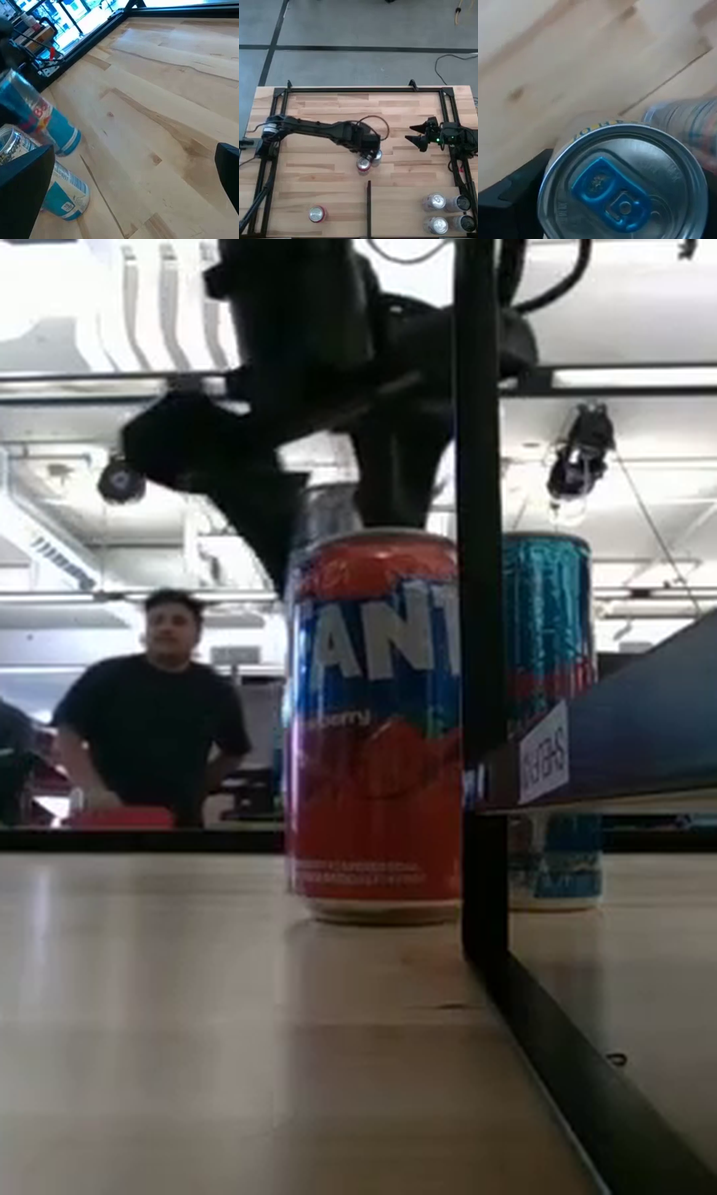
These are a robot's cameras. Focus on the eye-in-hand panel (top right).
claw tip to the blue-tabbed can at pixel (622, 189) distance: 0.046 meters.
